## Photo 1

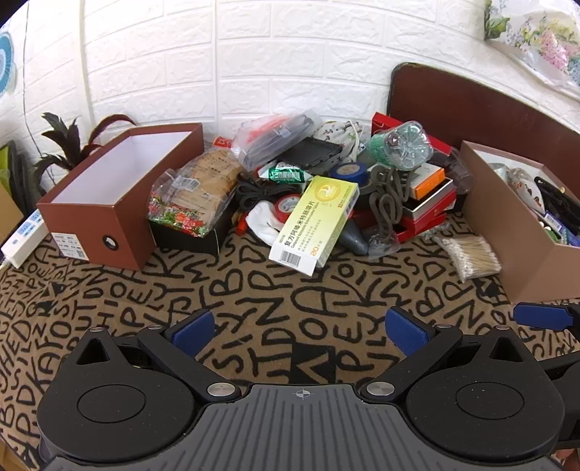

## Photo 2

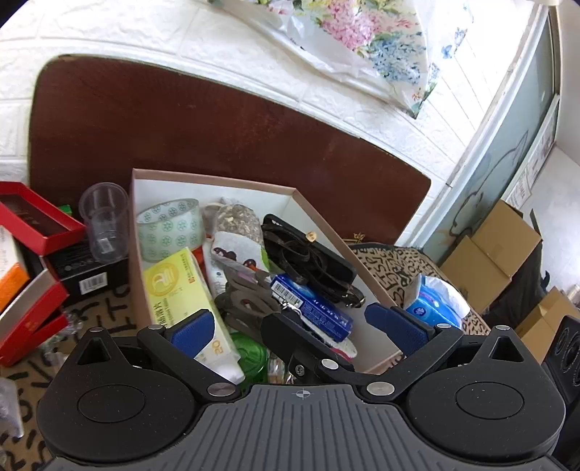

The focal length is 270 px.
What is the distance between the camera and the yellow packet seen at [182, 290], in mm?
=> 219 mm
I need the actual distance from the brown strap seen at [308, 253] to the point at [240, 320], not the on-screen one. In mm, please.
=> 135 mm
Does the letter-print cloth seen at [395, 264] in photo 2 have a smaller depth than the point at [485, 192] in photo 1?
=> no
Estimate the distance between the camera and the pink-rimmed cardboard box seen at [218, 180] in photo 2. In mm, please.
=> 355 mm
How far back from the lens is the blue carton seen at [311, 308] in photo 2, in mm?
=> 308 mm
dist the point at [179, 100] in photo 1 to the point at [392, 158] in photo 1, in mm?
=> 419 mm
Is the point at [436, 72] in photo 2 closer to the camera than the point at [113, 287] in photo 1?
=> no
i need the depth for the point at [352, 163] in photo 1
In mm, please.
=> 408 mm
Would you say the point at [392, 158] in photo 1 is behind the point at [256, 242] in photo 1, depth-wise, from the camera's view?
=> no
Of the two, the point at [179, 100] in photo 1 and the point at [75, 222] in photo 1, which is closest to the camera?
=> the point at [75, 222] in photo 1
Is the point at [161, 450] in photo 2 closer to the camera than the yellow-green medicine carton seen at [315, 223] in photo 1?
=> yes
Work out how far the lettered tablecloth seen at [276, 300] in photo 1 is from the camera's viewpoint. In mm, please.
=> 302 mm
